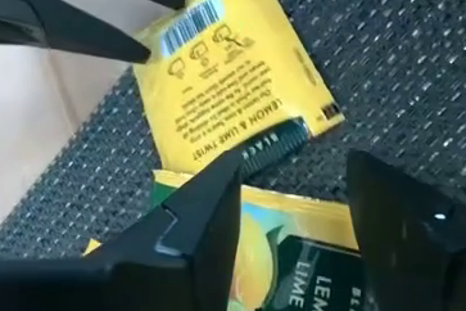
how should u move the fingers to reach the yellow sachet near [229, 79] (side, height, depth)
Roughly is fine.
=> 22 millimeters left, 12 millimeters up and 42 millimeters forward in the gripper frame.
